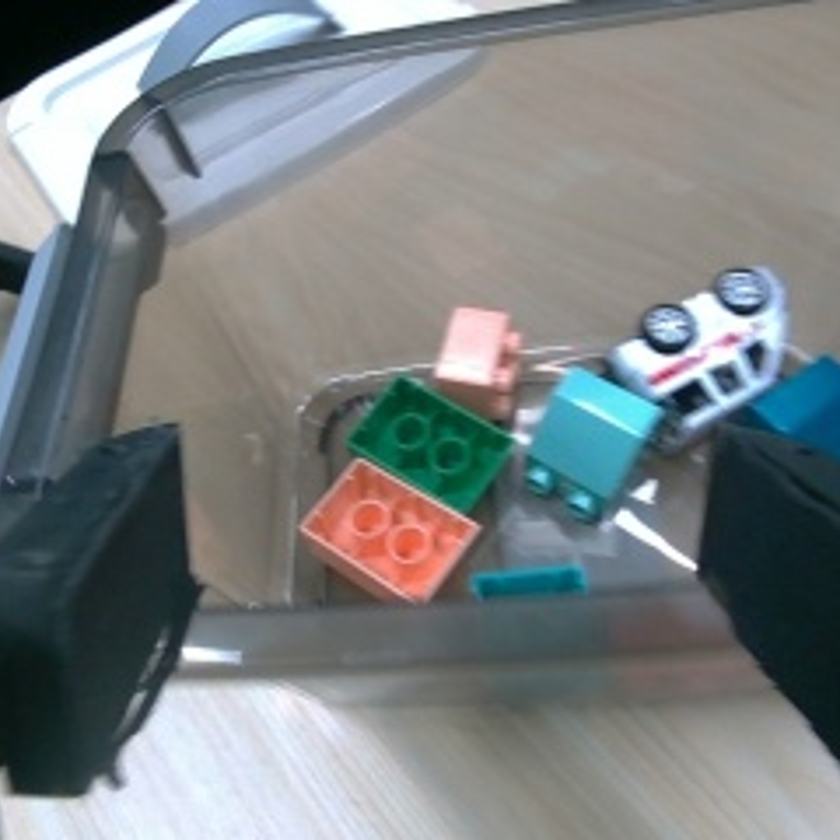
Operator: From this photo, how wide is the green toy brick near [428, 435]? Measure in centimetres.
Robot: I'd say 3.0 cm.
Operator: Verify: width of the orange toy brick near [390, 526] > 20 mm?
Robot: yes
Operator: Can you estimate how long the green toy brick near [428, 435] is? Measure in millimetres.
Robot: I'd put the green toy brick near [428, 435] at 49 mm.
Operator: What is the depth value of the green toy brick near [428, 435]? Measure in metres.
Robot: The green toy brick near [428, 435] sits about 0.254 m away.
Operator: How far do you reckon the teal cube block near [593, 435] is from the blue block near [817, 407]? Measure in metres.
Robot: That's roughly 0.067 m.
